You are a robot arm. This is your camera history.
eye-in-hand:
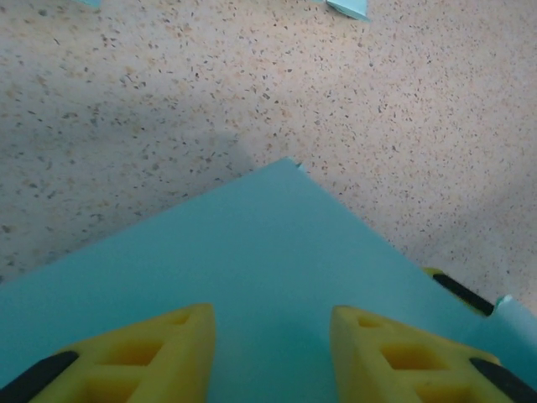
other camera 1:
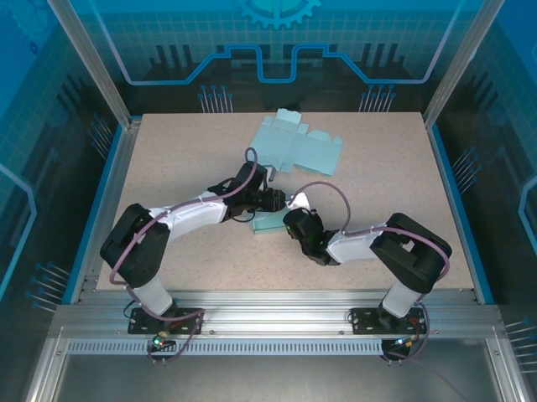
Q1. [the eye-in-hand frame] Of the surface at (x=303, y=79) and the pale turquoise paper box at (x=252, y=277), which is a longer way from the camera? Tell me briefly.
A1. The surface at (x=303, y=79), I'd say.

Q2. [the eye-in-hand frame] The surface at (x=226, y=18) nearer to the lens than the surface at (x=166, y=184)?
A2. Nope.

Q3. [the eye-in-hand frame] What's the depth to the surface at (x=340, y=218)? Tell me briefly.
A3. I'd estimate 5.6 inches.

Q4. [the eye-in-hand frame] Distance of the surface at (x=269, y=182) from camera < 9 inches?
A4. Yep.

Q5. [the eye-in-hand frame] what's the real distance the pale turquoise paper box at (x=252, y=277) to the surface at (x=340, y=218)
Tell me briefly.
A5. Roughly 1.9 inches in a straight line.

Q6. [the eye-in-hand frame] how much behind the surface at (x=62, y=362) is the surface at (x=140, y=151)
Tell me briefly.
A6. Around 4.3 inches, I think.

